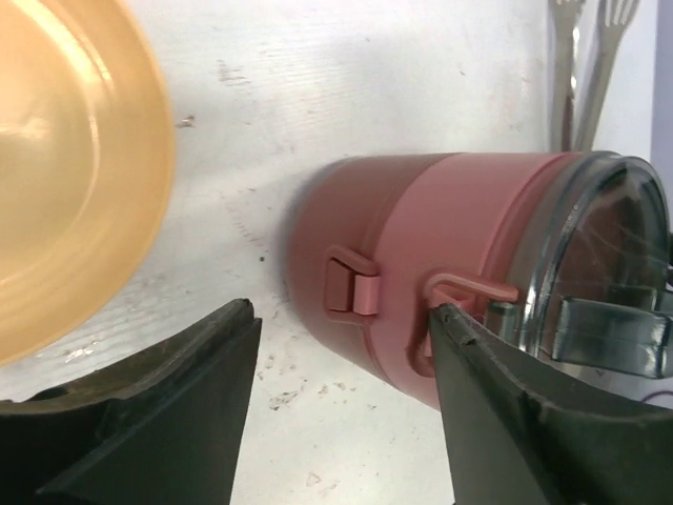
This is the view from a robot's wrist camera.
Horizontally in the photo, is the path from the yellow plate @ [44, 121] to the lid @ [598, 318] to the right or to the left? Right.
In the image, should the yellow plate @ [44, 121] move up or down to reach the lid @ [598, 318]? Down.
